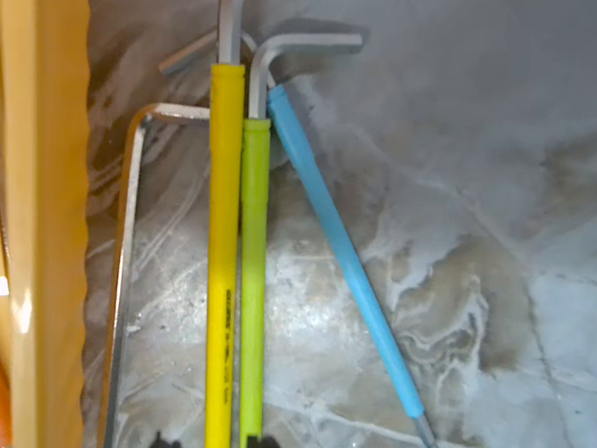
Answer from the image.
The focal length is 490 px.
<question>The surface at 416,84 is how far from the camera?
a: 14.9cm
b: 26.0cm</question>
<answer>a</answer>
<question>From the camera's viewpoint, is the surface at 481,340 closer in than the surface at 502,77?
a: Yes
b: No</question>
<answer>b</answer>
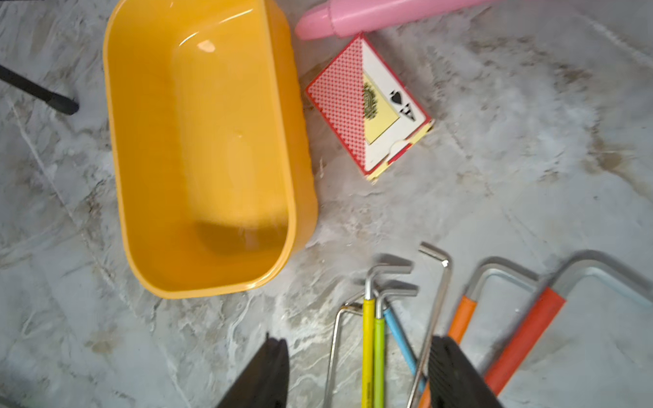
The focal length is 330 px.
<question>The surface at 83,46 is how far from the camera?
a: 8.6cm
b: 18.6cm
c: 40.5cm
d: 88.2cm</question>
<answer>c</answer>
<question>From the camera's viewpoint, is the surface at 26,204 closer in than the surface at 584,94?
a: Yes
b: No</question>
<answer>b</answer>
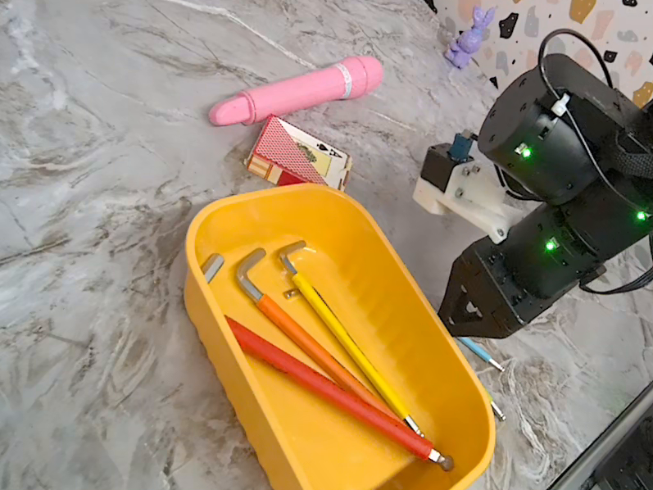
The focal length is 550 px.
<question>The surface at 177,59 is how far from the camera?
a: 90.5cm
b: 56.4cm
c: 145.4cm</question>
<answer>b</answer>
<question>From the camera's viewpoint, is the surface at 34,239 closer in than the surface at 53,120?
a: No
b: Yes</question>
<answer>b</answer>
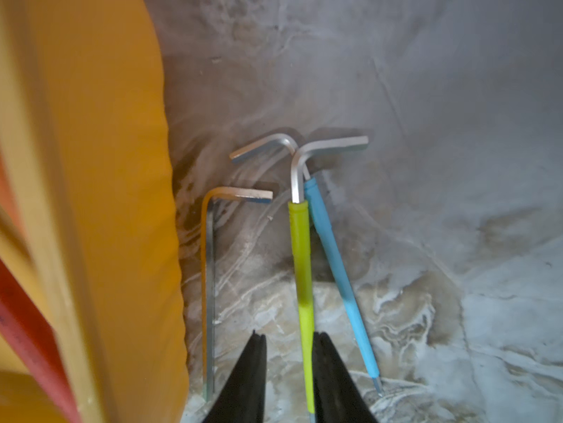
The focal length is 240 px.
<question>The surface at 530,217 is how far from the camera?
a: 31.0cm
b: 17.5cm
c: 9.9cm</question>
<answer>c</answer>
<question>From the camera's viewpoint, is the surface at 190,391 closer in than the surface at 238,243?
a: No
b: Yes</question>
<answer>a</answer>
